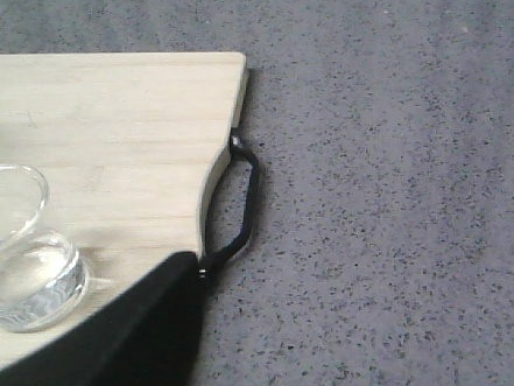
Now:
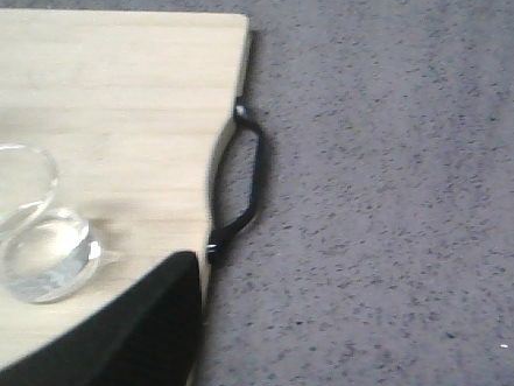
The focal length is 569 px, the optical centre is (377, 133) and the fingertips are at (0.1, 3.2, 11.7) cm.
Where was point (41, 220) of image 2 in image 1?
[29, 247]
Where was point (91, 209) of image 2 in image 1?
[81, 238]
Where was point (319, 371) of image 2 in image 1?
out of view
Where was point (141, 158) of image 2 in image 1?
[135, 187]
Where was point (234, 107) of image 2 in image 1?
[230, 137]
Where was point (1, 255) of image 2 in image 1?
out of view
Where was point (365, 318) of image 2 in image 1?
[359, 341]
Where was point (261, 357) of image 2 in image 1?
[251, 383]
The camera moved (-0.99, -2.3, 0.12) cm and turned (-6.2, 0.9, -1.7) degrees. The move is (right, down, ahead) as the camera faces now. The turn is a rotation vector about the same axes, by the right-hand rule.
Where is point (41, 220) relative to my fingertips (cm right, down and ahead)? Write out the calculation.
Same point in image 1: (29, 247)
Lens distortion: small
Without the rotation = (29, 247) rotated by (6.2, -0.9, 1.7) degrees = (20, 174)
Parallax in y = 174 - 220 = -46 px
Pixels from centre = 174 - 133 = 41 px
Depth = (focal length * move down - pixels from centre * move ahead) / parallax = (569 * (-2.3) - 41 * 0.12) / (-46) = (-1308.7 - 4.92) / (-46) = -1313.62 / (-46) = 28.6 cm
Right of the camera: about -16.7 cm
Down from the camera: about 4.3 cm
From the fingertips = (right, down, depth) - fingertips = (-16.7, 4.3, 28.6) - (0.1, 3.2, 11.7) = (-16.8, 1.1, 16.9) cm
Between the fingers? no
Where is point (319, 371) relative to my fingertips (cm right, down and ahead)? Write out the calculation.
Same point in image 1: out of view, so can't triangulate
Depth: about 26.6 cm
Right of the camera = (x - centre x) * depth / focal length = (319 - 377) * 26.6 / 569 = -2.7 cm
Down from the camera = (y - centre y) * depth / focal length = (371 - 133) * 26.6 / 569 = 11.1 cm
From the fingertips = (right, down, depth) - fingertips = (-2.7, 11.1, 26.6) - (0.1, 3.2, 11.7) = (-2.8, 7.9, 14.9) cm
Between the fingers? no
